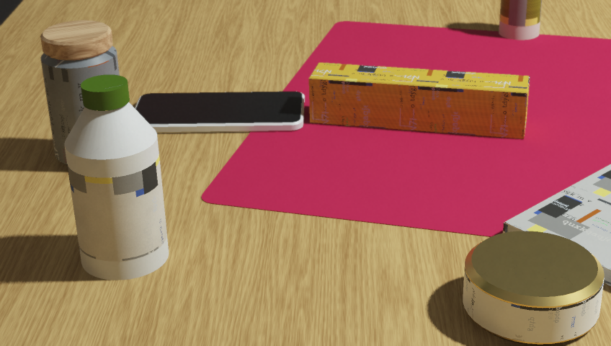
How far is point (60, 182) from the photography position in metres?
0.836

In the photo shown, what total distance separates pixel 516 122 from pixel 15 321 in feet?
1.452

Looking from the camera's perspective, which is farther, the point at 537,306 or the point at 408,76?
the point at 408,76

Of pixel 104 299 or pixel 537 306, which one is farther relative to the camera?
pixel 104 299

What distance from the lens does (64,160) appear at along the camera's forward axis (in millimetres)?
851

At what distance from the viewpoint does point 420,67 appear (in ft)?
3.401

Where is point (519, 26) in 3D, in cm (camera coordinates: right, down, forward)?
(22.5, -15.4, 109.3)

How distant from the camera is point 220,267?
2.347 feet

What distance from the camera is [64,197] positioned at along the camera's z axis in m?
0.812

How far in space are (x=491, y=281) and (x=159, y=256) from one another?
229 millimetres

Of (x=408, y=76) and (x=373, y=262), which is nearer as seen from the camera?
(x=373, y=262)

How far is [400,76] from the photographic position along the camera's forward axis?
900 millimetres

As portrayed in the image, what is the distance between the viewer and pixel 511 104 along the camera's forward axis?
87.1 centimetres

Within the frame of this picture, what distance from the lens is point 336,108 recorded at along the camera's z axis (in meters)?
0.911

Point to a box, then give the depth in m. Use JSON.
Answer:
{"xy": [419, 99], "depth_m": 0.889}

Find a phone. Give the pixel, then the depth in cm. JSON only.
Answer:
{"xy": [223, 111], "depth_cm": 93.1}

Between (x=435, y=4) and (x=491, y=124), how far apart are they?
1.199ft

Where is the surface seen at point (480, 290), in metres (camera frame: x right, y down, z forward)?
(0.106, 0.071, 0.629)

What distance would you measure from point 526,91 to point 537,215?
15.8 cm
